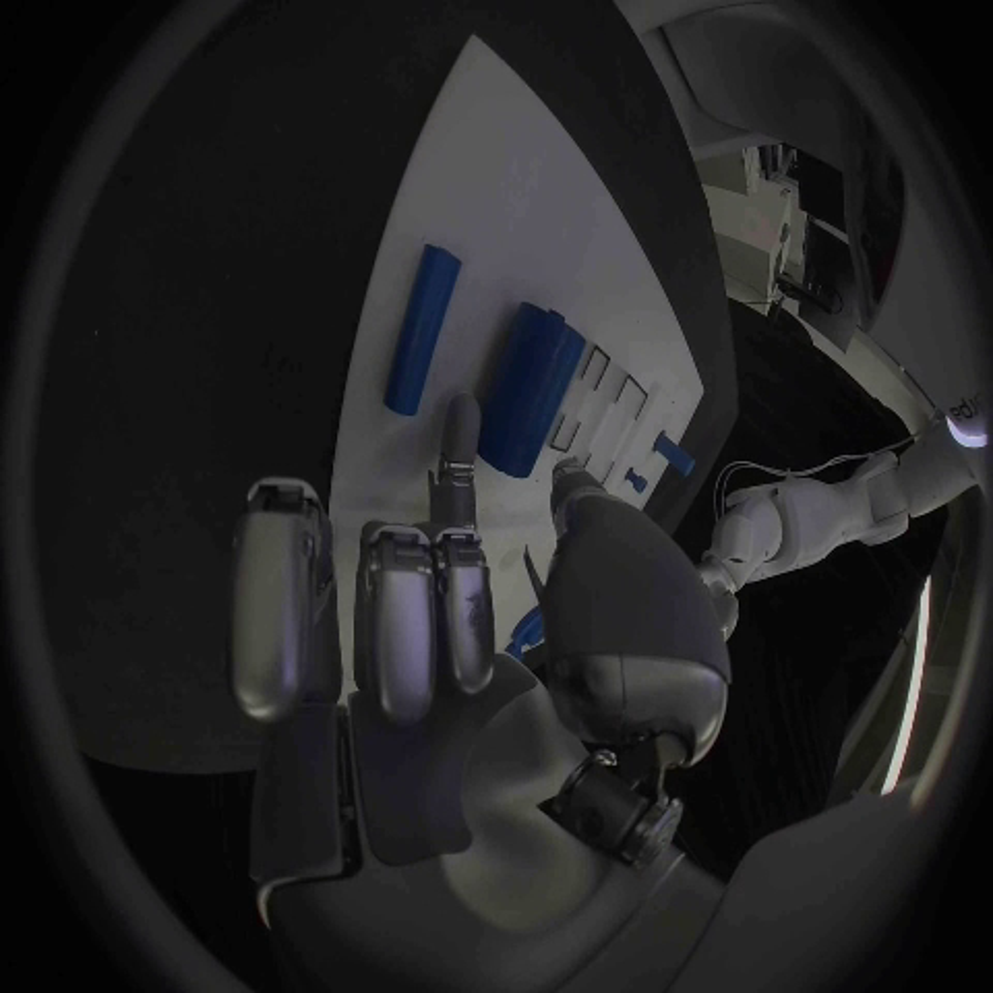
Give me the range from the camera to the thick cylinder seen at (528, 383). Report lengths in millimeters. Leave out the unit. 111
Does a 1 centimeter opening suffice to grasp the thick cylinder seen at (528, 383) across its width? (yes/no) No
